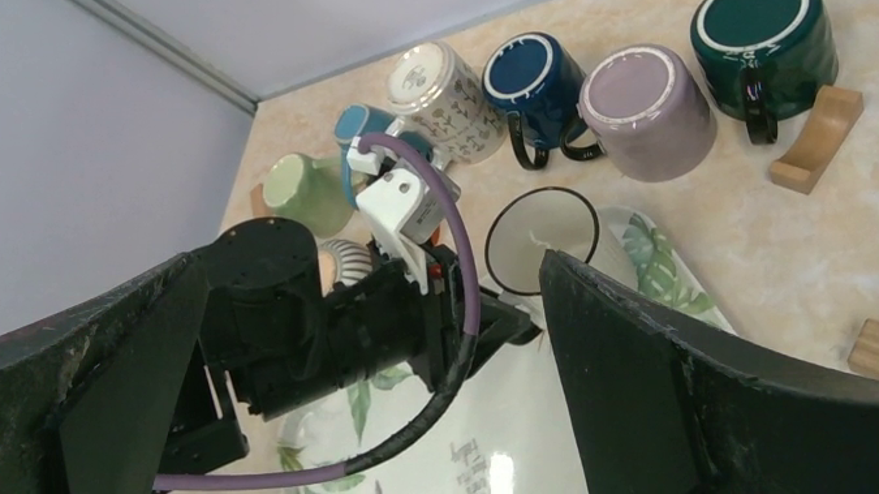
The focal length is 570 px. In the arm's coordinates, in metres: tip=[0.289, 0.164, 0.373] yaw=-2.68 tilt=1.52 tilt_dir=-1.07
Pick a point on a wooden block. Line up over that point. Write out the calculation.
Wooden block: pixel (798, 168)
Going straight down, the gripper lands at: (709, 465)
Gap right in the image ≈ 0.124 m
Gap up in the image ≈ 0.173 m
Image right, in the arm's axes = (cos(yaw), sin(yaw)) = (cos(-2.68), sin(-2.68)) = (-0.895, -0.445)
Image up, in the arm's axes = (-sin(yaw), cos(yaw)) = (0.445, -0.895)
Move = gap right · image right + gap up · image up = 0.124 · (-0.895, -0.445) + 0.173 · (0.445, -0.895) = (-0.034, -0.210) m
New position = tip + move = (0.289, 0.164) + (-0.034, -0.210) = (0.255, -0.046) m
Distance to move = √((-0.034)² + (-0.210)²) = 0.213 m
Lined up to begin with (within 0.02 m)? 0.213 ≥ 0.02, so no
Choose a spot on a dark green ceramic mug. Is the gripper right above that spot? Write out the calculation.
Dark green ceramic mug: pixel (761, 28)
Going straight down, the gripper lands at: (709, 465)
Gap right in the image ≈ 0.139 m
Gap up in the image ≈ 0.251 m
Image right, in the arm's axes = (cos(yaw), sin(yaw)) = (cos(-2.68), sin(-2.68)) = (-0.895, -0.445)
Image up, in the arm's axes = (-sin(yaw), cos(yaw)) = (0.445, -0.895)
Move = gap right · image right + gap up · image up = 0.139 · (-0.895, -0.445) + 0.251 · (0.445, -0.895) = (-0.013, -0.287) m
New position = tip + move = (0.289, 0.164) + (-0.013, -0.287) = (0.276, -0.123) m
Distance to move = √((-0.013)² + (-0.287)²) = 0.287 m
Lined up (within 0.02 m)? 0.287 ≥ 0.02, so no
